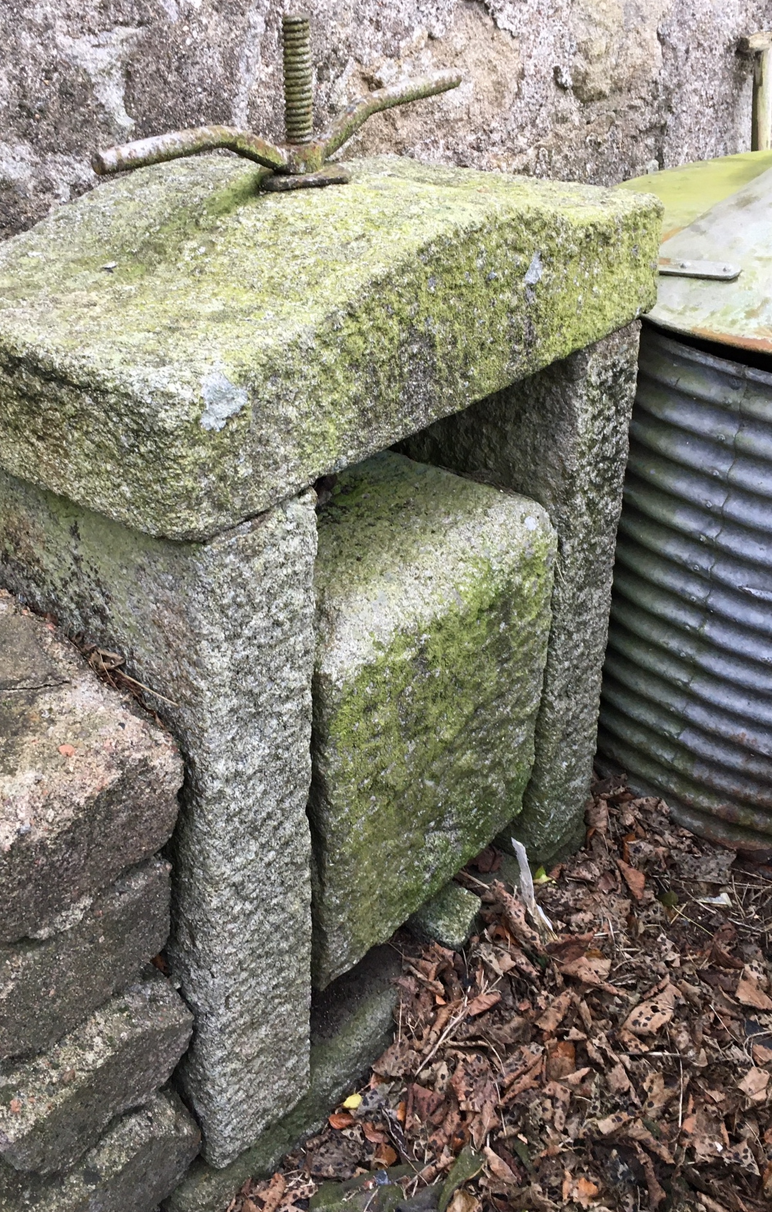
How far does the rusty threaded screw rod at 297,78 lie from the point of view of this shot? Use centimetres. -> 166.1 centimetres.
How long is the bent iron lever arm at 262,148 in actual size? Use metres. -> 0.405 metres.
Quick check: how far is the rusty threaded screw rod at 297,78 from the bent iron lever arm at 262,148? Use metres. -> 0.093 metres.
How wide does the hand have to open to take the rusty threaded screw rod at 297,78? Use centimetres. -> 3.2 centimetres.
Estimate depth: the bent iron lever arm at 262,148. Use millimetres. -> 1639 millimetres.
